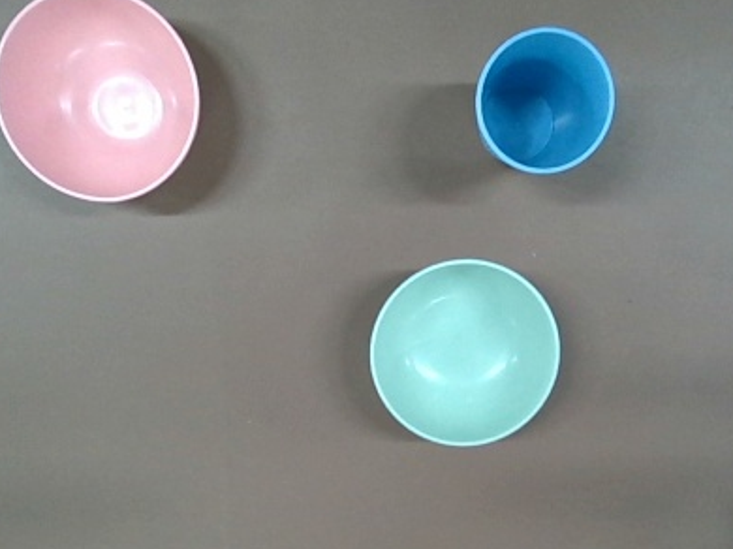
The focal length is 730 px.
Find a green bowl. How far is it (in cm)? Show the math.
Position in the image: (465, 339)
Edges: (371, 352), (559, 352)
Apparent size = 559 - 371 = 188 px
Actual size: about 13.6 cm
Depth = focal length * actual size / apparent size = 730 * 13.6 / 188 = 52.8 cm
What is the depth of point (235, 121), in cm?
53.1
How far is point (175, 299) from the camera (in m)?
0.56
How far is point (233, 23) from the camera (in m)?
0.52
